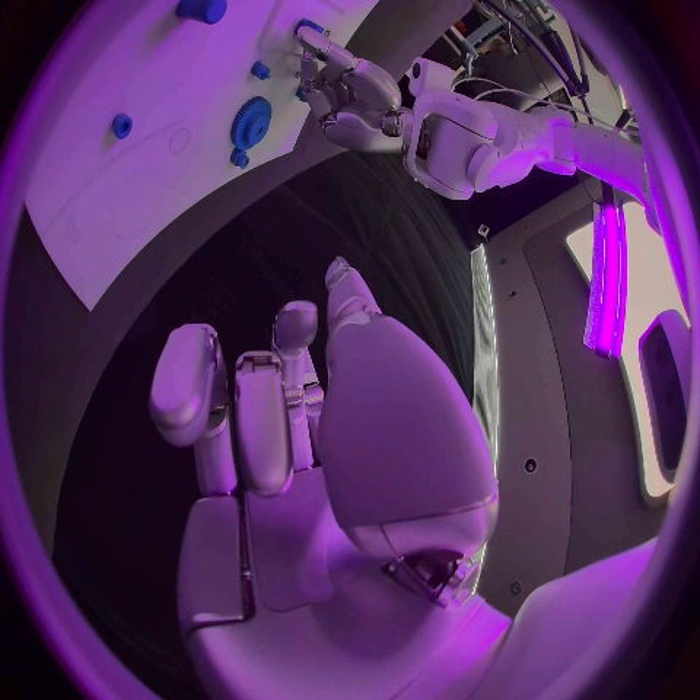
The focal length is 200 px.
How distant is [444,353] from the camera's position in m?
1.135

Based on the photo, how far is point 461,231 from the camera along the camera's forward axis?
252.2cm

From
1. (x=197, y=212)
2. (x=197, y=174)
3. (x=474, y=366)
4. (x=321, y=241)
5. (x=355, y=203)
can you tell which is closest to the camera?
(x=197, y=174)

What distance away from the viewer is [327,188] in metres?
0.768

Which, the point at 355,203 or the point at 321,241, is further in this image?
the point at 355,203

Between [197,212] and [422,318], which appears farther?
[422,318]

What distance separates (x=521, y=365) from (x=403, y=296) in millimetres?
1215

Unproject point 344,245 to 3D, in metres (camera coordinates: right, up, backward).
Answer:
(0.002, 0.331, -0.748)

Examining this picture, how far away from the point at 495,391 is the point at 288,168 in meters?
1.707

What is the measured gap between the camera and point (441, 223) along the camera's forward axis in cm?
189.8

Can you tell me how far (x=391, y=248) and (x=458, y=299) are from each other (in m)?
0.955

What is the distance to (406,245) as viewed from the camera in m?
1.137

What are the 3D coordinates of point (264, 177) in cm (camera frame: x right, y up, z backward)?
(-15.6, 26.9, -31.2)

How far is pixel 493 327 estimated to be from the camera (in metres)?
1.605

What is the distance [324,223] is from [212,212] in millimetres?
520

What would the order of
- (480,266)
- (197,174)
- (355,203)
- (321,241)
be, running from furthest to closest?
1. (480,266)
2. (355,203)
3. (321,241)
4. (197,174)

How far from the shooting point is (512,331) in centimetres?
142.1

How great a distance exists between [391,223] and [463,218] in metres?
2.223

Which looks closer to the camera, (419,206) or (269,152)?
(269,152)

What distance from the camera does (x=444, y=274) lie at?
1.479 m

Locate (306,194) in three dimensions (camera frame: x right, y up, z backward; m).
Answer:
(-0.146, 0.483, -0.674)

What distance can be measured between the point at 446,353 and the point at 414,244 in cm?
63.2

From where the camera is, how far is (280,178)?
0.372m
